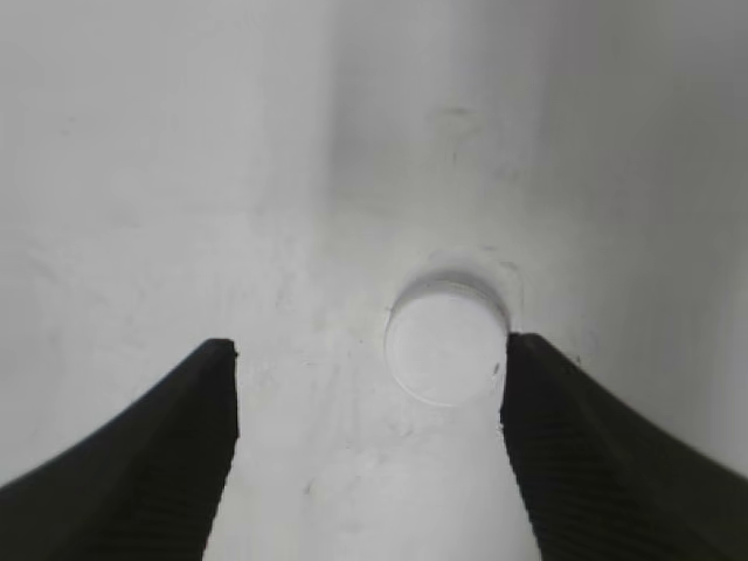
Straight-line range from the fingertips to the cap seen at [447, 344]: 72 mm.
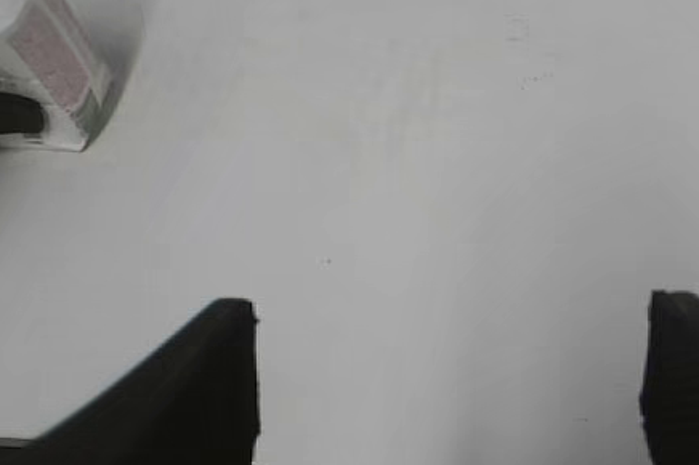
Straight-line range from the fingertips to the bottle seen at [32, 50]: 350 mm.
